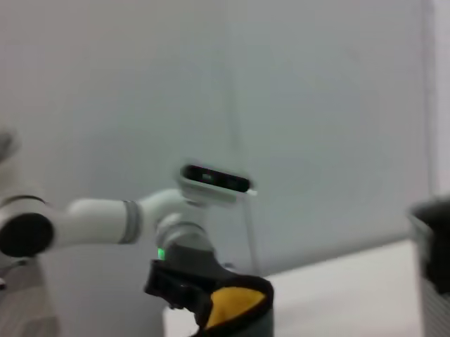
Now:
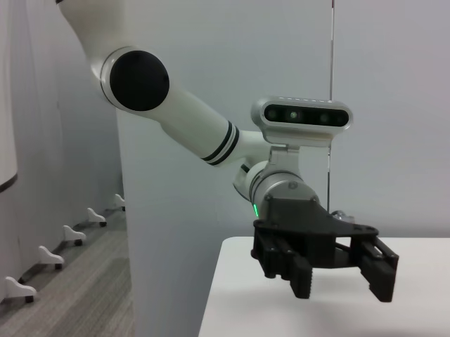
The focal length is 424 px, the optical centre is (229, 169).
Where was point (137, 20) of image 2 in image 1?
[43, 116]
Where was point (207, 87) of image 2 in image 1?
[129, 168]
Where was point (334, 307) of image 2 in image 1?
out of view
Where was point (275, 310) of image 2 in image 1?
out of view
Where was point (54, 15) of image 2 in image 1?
out of view
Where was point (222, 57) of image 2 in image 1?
[139, 138]
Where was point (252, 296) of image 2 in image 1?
out of view
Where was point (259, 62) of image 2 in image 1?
[176, 136]
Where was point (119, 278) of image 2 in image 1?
out of view
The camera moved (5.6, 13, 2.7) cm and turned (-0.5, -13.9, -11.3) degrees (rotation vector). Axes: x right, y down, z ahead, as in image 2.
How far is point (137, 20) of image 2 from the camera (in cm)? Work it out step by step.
Match in image 1: (43, 116)
Lens distortion: small
Without the rotation = (43, 116) rotated by (0.5, 13.9, 11.3) degrees = (168, 93)
Shift in y = 93 − 20 = 73 px
Pixels from centre = 93 − 169 = -76 px
Depth = (focal length × move down − pixels from centre × move ahead) / shift = (424 × 13 − (-76) × 2.7) / 73 = (5512 − (-205.2)) / 73 = 5717.2 / 73 = 78.3 cm
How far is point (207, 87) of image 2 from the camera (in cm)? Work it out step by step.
Match in image 1: (129, 168)
Lens distortion: small
Without the rotation = (129, 168) rotated by (0.5, 13.9, 11.3) degrees = (235, 155)
Shift in y = 155 − 87 = 68 px
Pixels from centre = 155 − 169 = -14 px
Depth = (focal length × move down − pixels from centre × move ahead) / shift = (424 × 13 − (-14) × 2.7) / 68 = (5512 − (-37.8)) / 68 = 5549.8 / 68 = 81.6 cm
